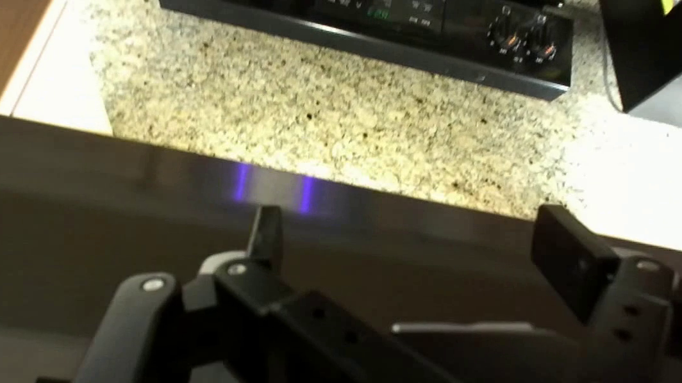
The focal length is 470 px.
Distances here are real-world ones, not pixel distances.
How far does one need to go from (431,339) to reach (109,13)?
91.8 centimetres

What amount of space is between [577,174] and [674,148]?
0.246 metres

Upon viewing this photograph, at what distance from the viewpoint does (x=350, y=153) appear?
82.7 centimetres

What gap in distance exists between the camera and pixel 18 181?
23.8cm

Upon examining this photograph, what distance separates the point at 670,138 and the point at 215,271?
3.698 ft

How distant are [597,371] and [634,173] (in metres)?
1.012

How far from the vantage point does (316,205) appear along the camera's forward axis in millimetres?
273

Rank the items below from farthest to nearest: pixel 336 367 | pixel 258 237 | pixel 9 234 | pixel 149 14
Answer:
pixel 149 14 → pixel 9 234 → pixel 258 237 → pixel 336 367

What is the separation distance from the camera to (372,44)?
0.858 m

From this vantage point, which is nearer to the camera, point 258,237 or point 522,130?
point 258,237

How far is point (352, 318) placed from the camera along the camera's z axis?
92 mm

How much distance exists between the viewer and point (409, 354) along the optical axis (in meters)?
0.079

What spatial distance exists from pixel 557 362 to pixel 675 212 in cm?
103.1

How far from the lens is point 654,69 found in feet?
2.870

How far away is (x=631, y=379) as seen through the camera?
7.5 cm

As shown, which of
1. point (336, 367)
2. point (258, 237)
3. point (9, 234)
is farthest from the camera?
point (9, 234)

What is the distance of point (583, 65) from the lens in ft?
3.307

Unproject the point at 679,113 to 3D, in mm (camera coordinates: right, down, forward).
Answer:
(628, -147, 895)

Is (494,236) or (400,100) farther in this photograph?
(400,100)

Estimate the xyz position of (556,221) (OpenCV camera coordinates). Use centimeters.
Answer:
(6.7, 0.9, 15.0)

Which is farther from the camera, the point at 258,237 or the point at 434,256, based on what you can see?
the point at 434,256

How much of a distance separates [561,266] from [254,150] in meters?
0.686

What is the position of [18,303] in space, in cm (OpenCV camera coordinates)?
(-20.9, 7.3, 30.0)
